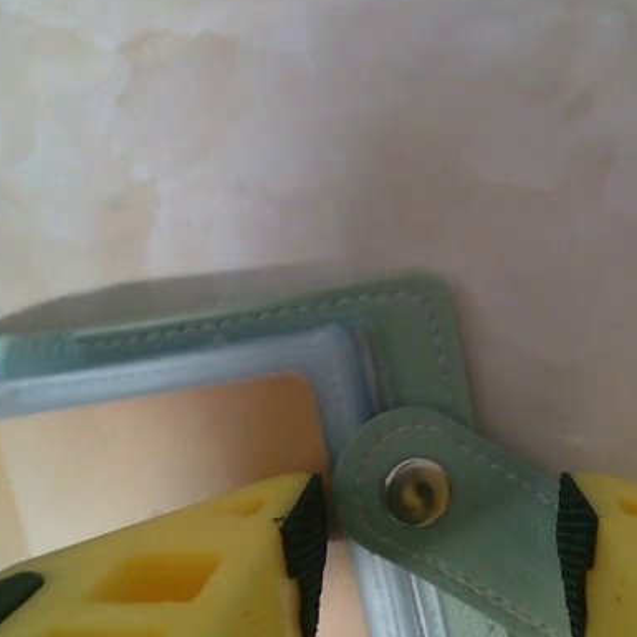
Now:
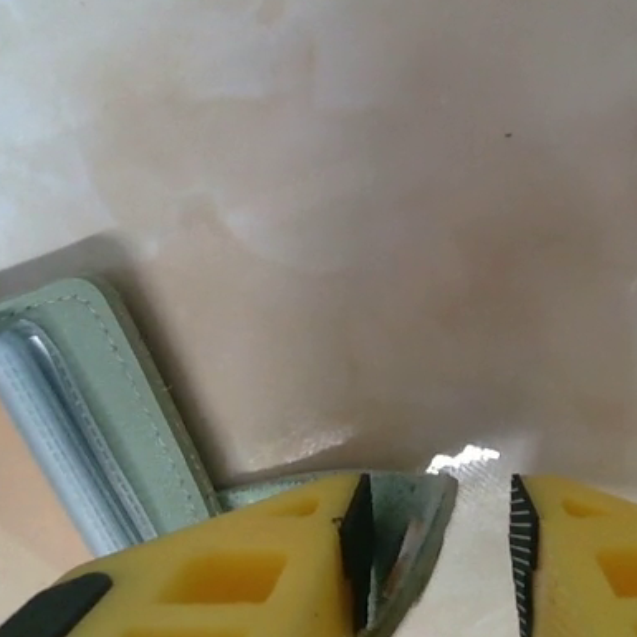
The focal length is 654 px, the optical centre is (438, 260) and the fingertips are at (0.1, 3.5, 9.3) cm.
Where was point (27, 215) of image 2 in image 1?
[263, 260]
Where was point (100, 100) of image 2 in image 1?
[372, 164]
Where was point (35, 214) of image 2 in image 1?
[273, 261]
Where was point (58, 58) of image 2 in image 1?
[339, 117]
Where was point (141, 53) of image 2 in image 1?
[428, 126]
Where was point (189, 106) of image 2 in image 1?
[466, 183]
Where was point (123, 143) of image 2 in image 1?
[386, 209]
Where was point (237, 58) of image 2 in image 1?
[529, 147]
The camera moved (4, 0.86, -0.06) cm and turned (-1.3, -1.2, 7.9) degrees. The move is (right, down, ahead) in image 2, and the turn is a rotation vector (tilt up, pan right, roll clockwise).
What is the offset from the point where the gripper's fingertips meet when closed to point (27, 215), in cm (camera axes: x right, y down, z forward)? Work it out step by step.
Match in image 1: (263, 260)
Lens distortion: small
Without the rotation = (263, 260) rotated by (1.3, 1.2, -7.9) degrees = (278, 268)
Disparity in x = 278 - 27 = 251 px
Pixels from centre = 278 - 438 = -160 px
Depth = (focal length × move right - pixels from centre × move ahead) / disparity = (654 × 4 - (-160) × (-0.06)) / 251 = (2616 - 9.6) / 251 = 2606.4 / 251 = 10.4 cm
Right of the camera = (x - centre x) × depth / focal length = (27 - 438) × 10.4 / 654 = -6.5 cm
Down from the camera = (y - centre y) × depth / focal length = (215 - 260) × 10.4 / 654 = -0.7 cm
From the fingertips = (right, down, depth) - fingertips = (-6.5, -0.7, 10.4) - (0.1, 3.5, 9.3) = (-6.6, -4.2, 1.1) cm
Between the fingers? no
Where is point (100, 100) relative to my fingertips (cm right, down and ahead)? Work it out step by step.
Match in image 1: (372, 164)
Lens distortion: small
Without the rotation = (372, 164) rotated by (1.3, 1.2, -7.9) degrees = (372, 158)
Disparity in x = 372 - 100 = 272 px
Pixels from centre = 372 - 438 = -66 px
Depth = (focal length × move right - pixels from centre × move ahead) / disparity = (654 × 4 - (-66) × (-0.06)) / 272 = (2616 - 3.96) / 272 = 2612.04 / 272 = 9.6 cm
Right of the camera = (x - centre x) × depth / focal length = (100 - 438) × 9.6 / 654 = -5.0 cm
Down from the camera = (y - centre y) × depth / focal length = (100 - 260) × 9.6 / 654 = -2.3 cm
From the fingertips = (right, down, depth) - fingertips = (-5.0, -2.3, 9.6) - (0.1, 3.5, 9.3) = (-5.1, -5.8, 0.3) cm
Between the fingers? no
